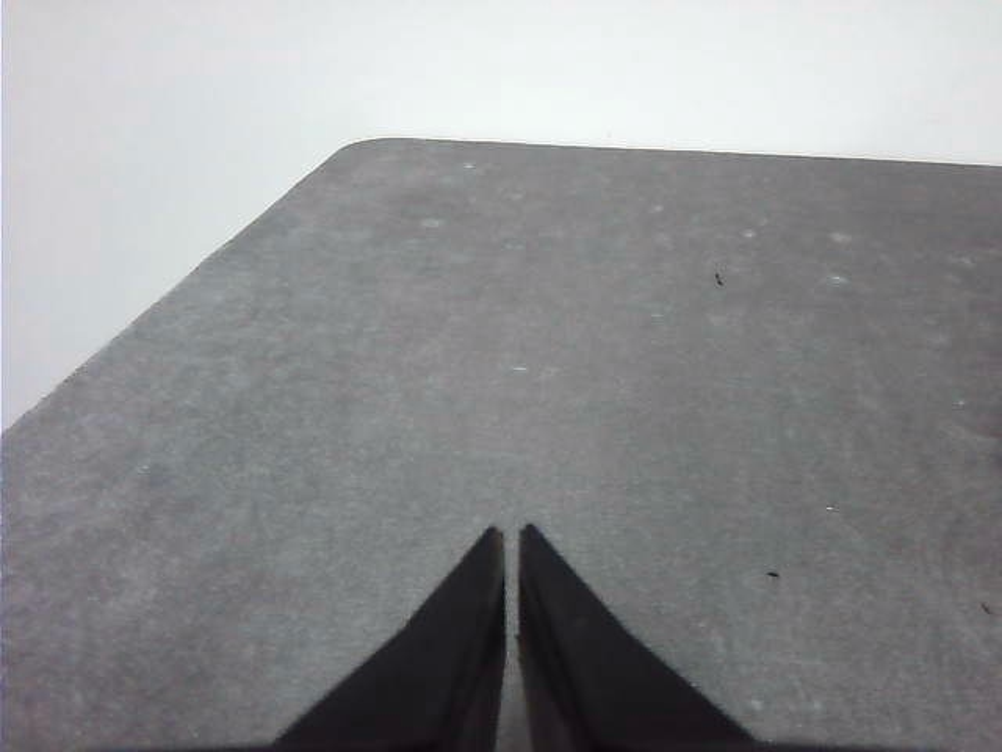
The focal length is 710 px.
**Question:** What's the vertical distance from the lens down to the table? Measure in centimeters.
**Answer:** approximately 20.8 cm

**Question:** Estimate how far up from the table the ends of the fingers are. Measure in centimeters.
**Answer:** approximately 11.4 cm

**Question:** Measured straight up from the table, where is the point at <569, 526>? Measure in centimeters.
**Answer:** approximately 0.0 cm

